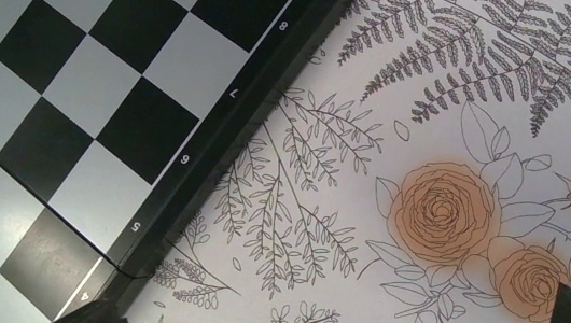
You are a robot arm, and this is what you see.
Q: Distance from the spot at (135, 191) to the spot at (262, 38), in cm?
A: 7.7 cm
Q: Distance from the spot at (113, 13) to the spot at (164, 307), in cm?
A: 12.2 cm
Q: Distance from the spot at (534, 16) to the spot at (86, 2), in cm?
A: 18.3 cm
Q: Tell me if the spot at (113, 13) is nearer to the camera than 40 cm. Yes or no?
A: Yes
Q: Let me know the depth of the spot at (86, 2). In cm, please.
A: 20.2 cm
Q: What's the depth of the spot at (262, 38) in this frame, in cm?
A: 18.0 cm
